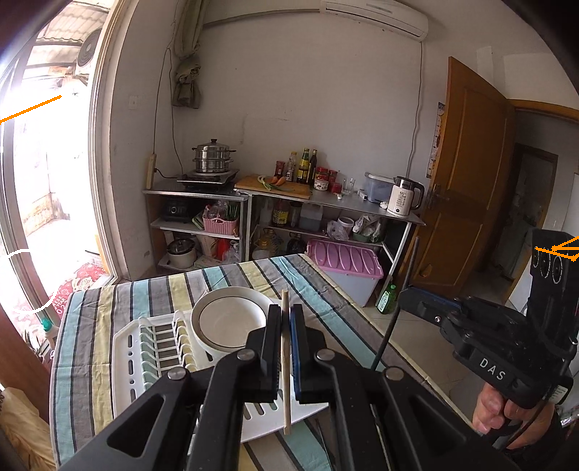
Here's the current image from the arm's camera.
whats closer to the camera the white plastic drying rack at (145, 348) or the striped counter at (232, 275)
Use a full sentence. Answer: Weighing the white plastic drying rack at (145, 348) against the striped counter at (232, 275) for camera distance, the nearer is the white plastic drying rack.
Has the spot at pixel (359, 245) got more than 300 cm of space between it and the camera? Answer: no
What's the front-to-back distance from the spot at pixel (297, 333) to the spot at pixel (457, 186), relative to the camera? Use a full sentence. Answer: The front-to-back separation from the spot at pixel (297, 333) back to the spot at pixel (457, 186) is 105.8 cm.
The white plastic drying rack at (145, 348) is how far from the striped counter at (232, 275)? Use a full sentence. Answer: Measured point to point, the striped counter at (232, 275) and the white plastic drying rack at (145, 348) are 30.7 cm apart.
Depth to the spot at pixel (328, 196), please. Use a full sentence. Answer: Seen from the camera, the spot at pixel (328, 196) lies at a depth of 137.1 cm.
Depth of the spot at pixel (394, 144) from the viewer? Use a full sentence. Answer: The spot at pixel (394, 144) has a depth from the camera of 140.5 cm.
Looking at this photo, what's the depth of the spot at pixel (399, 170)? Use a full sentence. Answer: The distance from the camera to the spot at pixel (399, 170) is 150.3 cm.
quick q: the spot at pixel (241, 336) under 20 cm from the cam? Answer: no
